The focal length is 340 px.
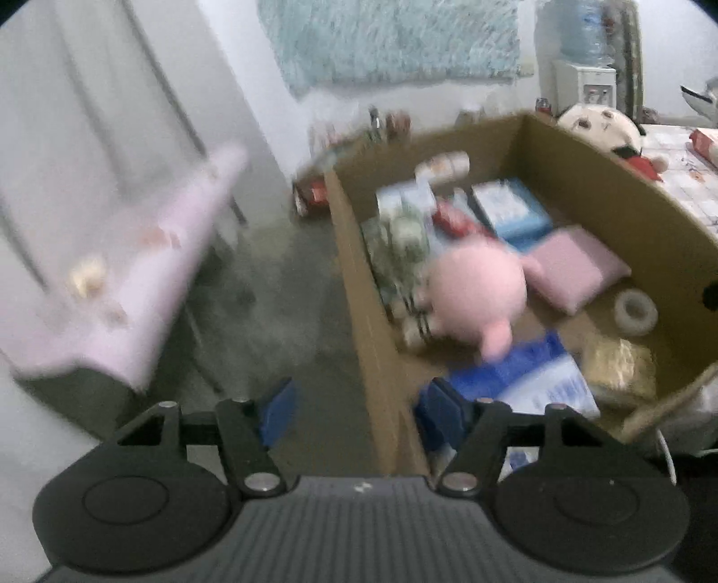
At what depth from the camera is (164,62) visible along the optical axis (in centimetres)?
85.2

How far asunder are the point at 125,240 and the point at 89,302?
7.63 inches

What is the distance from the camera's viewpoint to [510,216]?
320mm

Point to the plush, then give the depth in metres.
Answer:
(478, 292), 0.222 metres

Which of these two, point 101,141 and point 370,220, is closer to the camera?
point 370,220

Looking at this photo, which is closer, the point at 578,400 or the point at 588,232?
the point at 578,400

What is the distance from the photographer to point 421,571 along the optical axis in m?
0.037

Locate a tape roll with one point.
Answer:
(635, 312)

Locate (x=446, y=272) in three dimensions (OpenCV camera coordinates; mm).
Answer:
(58, -21, 244)

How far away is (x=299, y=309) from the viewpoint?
96.6cm

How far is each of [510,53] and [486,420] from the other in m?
1.856

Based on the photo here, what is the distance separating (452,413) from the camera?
0.105 m

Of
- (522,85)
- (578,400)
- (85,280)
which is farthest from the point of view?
(522,85)

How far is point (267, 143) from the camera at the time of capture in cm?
112.5

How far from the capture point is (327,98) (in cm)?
144.7

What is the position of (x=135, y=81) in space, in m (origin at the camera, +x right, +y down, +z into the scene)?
(-0.825, -0.782, 0.786)

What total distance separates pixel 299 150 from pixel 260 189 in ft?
0.892

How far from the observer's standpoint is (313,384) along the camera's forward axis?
78.1 centimetres

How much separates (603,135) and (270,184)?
1193 millimetres
